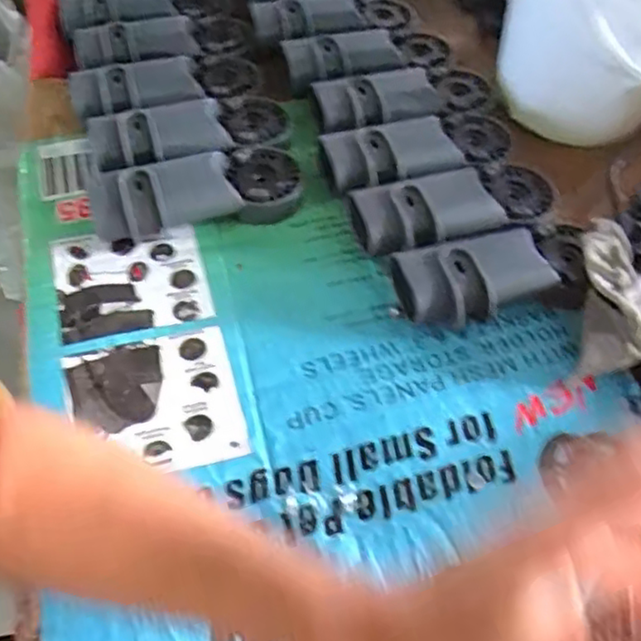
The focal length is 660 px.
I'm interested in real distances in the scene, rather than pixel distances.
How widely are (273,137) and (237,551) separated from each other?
39.1 cm

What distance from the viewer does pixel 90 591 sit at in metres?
0.270

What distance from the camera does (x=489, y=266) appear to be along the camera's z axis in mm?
455

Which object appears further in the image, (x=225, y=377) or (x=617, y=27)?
(x=617, y=27)

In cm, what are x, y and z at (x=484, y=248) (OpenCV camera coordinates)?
(11.5, -5.1, 46.5)

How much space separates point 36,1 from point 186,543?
713mm

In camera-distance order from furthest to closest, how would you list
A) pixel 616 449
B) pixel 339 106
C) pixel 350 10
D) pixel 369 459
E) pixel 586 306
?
1. pixel 350 10
2. pixel 339 106
3. pixel 586 306
4. pixel 369 459
5. pixel 616 449

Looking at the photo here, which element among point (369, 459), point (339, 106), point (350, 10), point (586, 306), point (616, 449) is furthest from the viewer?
point (350, 10)

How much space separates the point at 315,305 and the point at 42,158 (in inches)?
10.65

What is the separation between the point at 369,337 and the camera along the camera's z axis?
458 millimetres

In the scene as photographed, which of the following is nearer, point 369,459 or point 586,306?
point 369,459

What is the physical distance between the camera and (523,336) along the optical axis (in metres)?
0.462

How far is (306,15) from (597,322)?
1.357 ft

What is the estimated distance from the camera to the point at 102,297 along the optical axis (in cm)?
47.3

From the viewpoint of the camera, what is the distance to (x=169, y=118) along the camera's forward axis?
0.539 m

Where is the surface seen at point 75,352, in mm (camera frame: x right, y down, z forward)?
(-164, 21, 441)

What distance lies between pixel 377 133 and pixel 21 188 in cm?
28.5

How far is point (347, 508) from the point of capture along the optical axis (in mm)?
386

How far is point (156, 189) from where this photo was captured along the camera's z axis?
492 millimetres

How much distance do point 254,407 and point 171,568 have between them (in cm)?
18.5

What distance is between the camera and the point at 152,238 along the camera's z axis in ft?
1.655

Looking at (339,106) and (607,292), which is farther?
(339,106)

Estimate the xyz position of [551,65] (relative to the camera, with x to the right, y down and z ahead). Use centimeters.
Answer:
(19.2, -21.2, 54.8)
